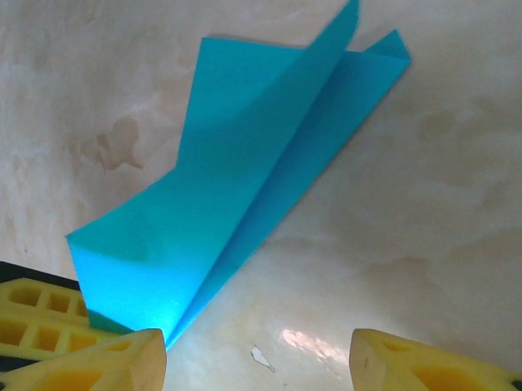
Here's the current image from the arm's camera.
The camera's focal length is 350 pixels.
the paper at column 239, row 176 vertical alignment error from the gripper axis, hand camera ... 3.2 cm up
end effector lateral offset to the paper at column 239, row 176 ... 0.6 cm to the left
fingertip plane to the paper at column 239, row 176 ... 4.5 cm
